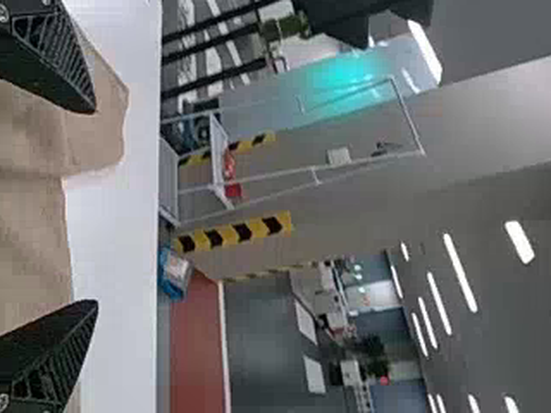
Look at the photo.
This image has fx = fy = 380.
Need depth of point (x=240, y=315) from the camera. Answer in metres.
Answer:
It's roughly 3.543 metres from the lens.
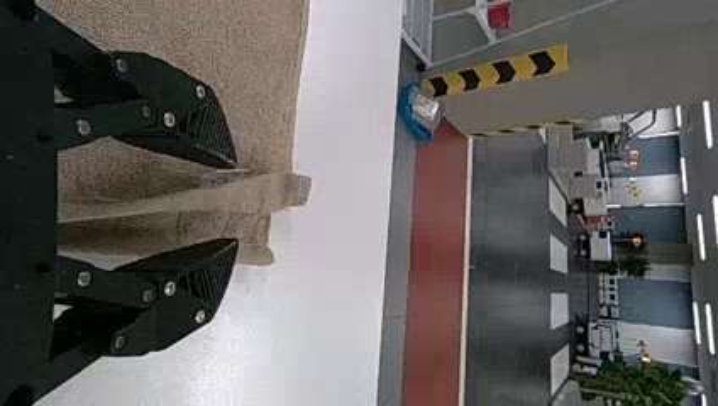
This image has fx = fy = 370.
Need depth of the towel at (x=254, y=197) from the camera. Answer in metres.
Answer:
It's roughly 0.222 metres from the lens.
